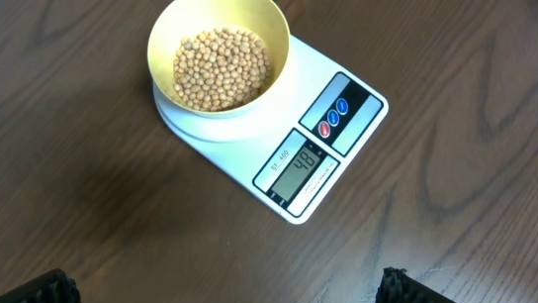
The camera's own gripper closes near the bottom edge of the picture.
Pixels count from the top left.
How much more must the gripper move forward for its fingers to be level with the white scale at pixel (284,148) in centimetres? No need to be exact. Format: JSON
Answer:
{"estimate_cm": 21}
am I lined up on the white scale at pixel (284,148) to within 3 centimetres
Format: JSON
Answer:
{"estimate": false}
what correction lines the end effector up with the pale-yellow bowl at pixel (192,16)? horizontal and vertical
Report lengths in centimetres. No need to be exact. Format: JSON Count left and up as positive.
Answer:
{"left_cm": 3, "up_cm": 8}
